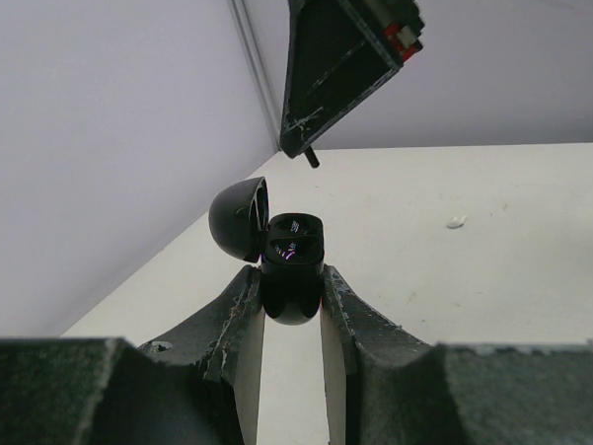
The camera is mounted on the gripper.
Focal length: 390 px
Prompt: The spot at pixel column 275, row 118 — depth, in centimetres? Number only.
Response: 96.2

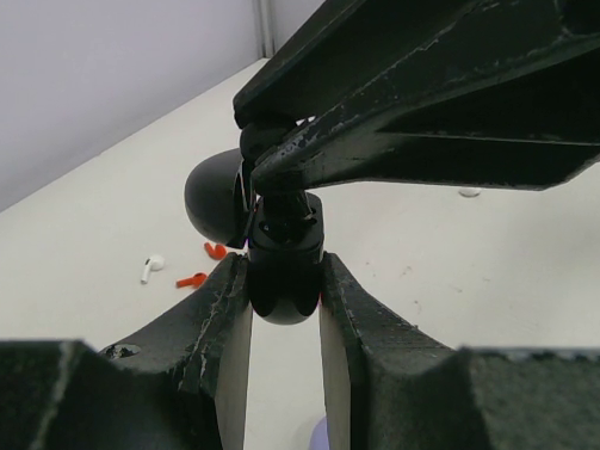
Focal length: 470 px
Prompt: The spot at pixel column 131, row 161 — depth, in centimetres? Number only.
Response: 63.6

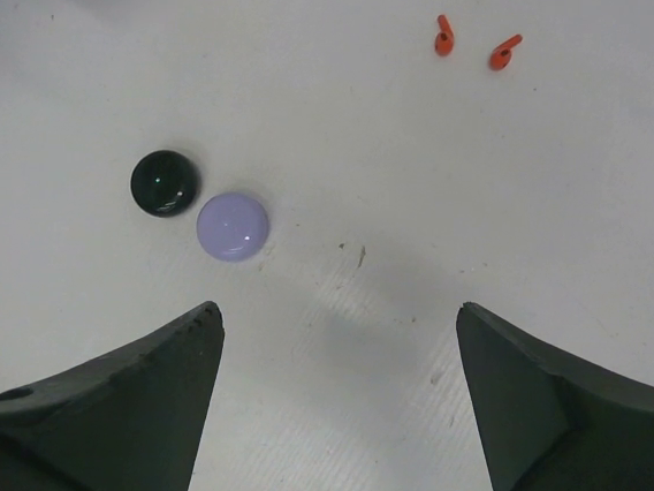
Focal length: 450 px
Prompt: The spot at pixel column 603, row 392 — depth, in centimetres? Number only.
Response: 7.4

